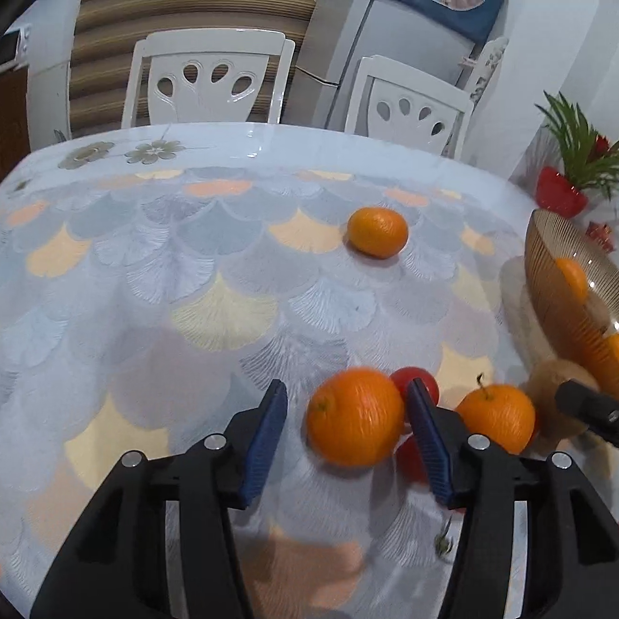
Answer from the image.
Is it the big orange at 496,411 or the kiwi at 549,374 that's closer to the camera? The big orange.
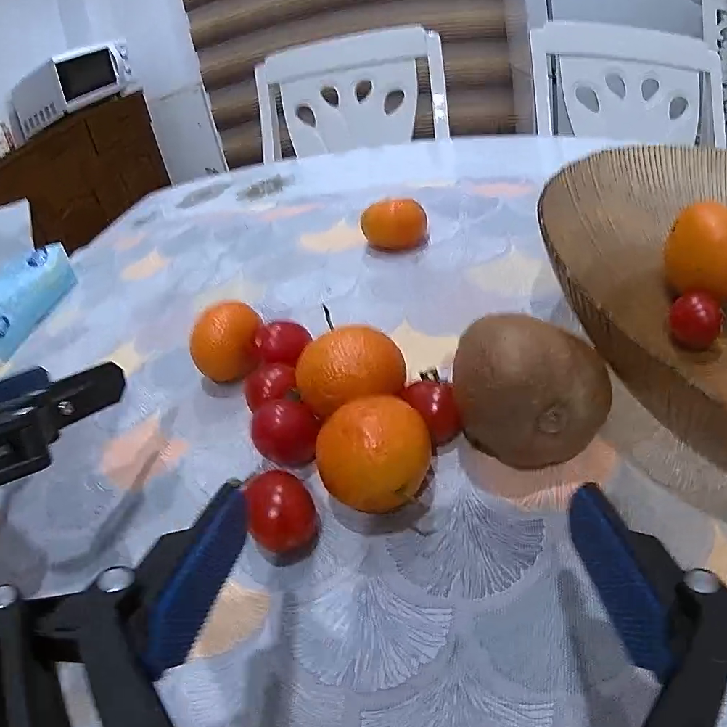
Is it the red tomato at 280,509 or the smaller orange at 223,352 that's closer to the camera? The red tomato.
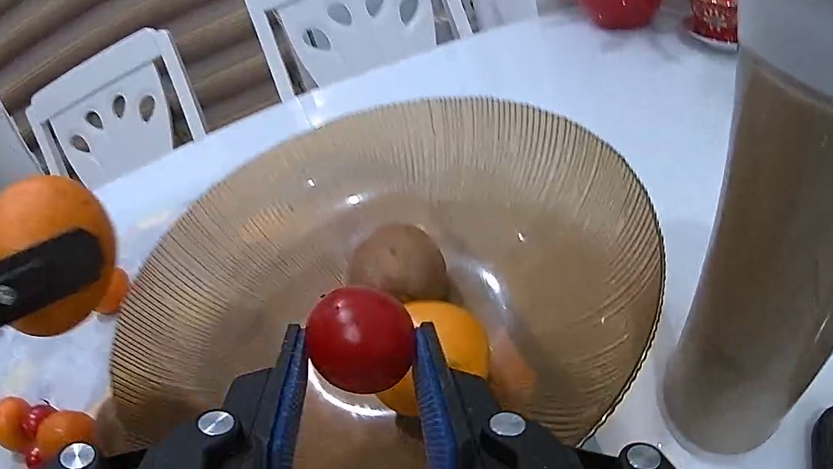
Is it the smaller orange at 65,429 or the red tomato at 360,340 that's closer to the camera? The red tomato.
